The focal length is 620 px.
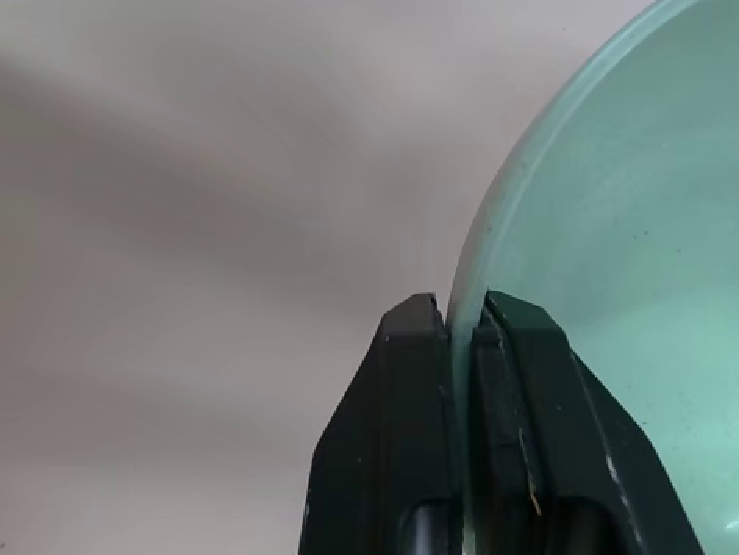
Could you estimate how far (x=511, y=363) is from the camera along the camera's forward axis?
0.239 feet

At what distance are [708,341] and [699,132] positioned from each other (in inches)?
1.69

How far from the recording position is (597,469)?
0.204 feet

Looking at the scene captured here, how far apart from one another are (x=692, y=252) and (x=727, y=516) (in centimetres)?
5.6

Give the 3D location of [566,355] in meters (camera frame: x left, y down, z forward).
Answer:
(-0.023, 0.009, 0.073)

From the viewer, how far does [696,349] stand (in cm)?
12.4

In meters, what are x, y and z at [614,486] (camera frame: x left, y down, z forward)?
(-0.024, 0.021, 0.061)

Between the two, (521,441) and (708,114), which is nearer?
(521,441)

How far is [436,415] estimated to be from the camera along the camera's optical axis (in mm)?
67

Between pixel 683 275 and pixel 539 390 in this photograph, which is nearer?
pixel 539 390

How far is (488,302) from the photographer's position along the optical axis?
0.083 m

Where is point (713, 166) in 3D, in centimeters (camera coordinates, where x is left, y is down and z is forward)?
(-6.7, -2.2, 11.7)

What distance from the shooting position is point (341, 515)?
0.062 metres

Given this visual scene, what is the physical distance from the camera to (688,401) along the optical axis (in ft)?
0.407

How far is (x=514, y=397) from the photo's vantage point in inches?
2.75

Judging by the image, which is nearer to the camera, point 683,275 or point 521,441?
point 521,441

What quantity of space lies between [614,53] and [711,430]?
9.0 centimetres

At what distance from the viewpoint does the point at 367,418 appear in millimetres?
69

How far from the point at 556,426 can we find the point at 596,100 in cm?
4.7

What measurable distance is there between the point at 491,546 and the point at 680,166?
8.3 cm

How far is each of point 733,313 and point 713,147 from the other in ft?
0.116
